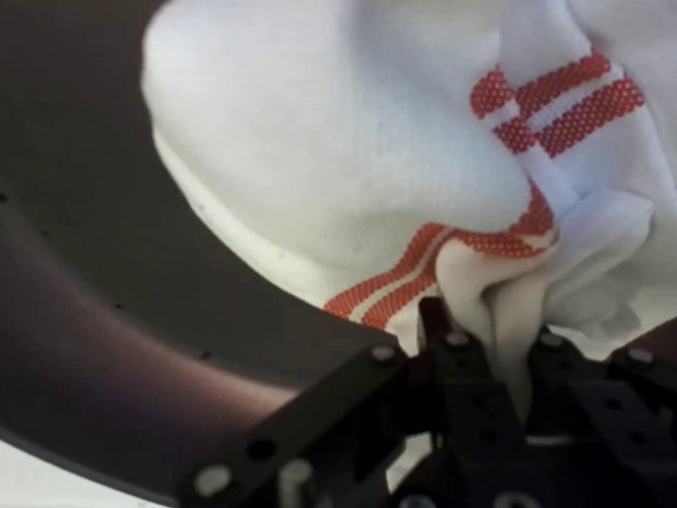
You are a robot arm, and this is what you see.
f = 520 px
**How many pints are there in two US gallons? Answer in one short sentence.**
There are 16 pints in two US gallons.

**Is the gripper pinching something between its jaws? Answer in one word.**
Yes

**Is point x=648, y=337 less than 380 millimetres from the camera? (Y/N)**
Y.

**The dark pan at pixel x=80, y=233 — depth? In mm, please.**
223

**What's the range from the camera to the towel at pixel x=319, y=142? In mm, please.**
134

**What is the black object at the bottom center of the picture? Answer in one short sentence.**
It is a robotic gripper.

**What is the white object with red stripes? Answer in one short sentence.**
It is a cloth towel.

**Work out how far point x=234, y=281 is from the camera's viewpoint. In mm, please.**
228

